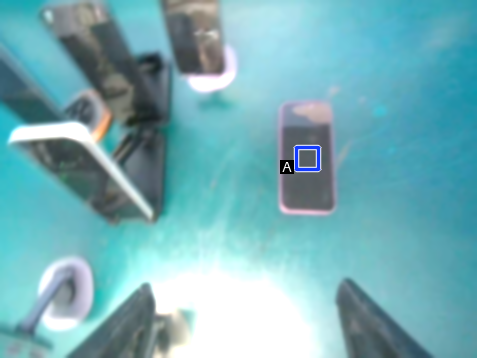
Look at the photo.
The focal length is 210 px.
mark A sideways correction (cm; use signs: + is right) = 9.4
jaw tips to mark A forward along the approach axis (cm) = 20.7
